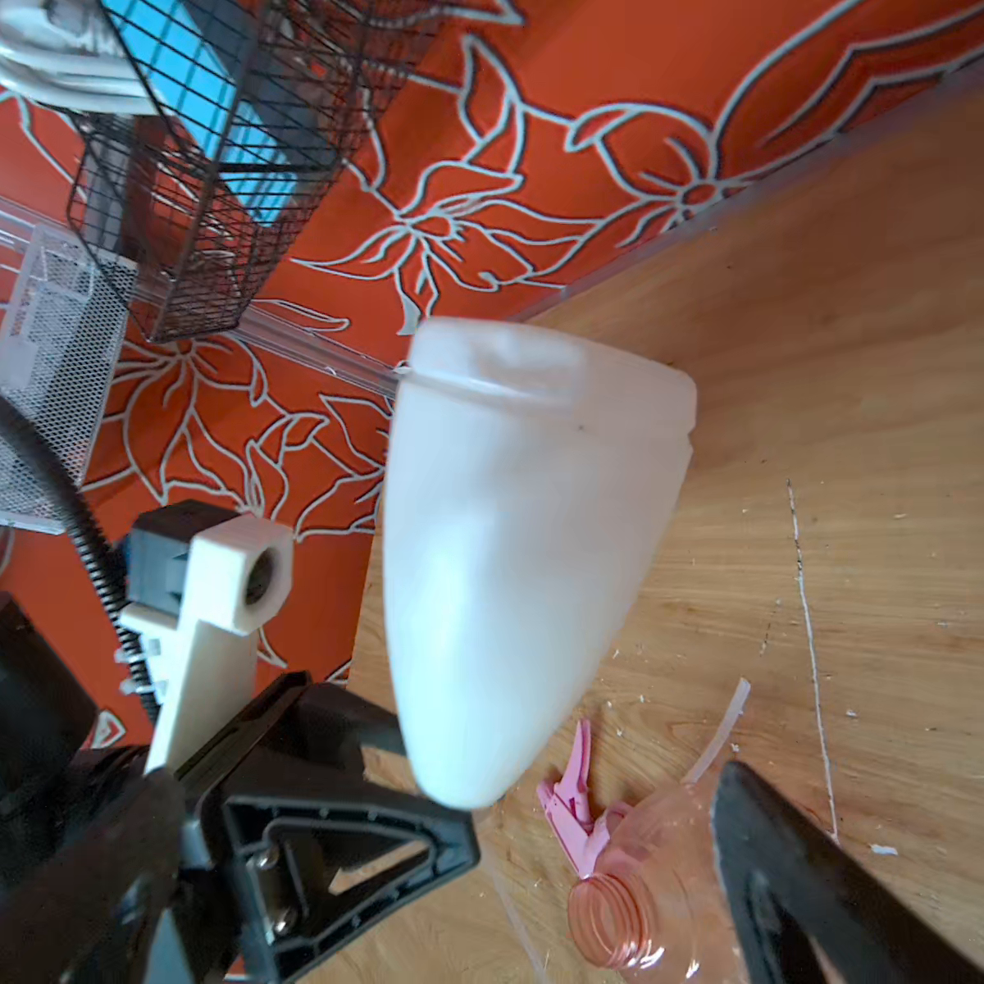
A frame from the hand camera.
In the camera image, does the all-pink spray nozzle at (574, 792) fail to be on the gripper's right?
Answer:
no
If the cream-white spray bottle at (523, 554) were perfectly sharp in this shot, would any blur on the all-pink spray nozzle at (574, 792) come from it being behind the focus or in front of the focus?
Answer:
behind the focus
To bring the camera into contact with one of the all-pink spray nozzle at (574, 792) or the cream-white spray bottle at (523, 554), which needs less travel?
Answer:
the cream-white spray bottle
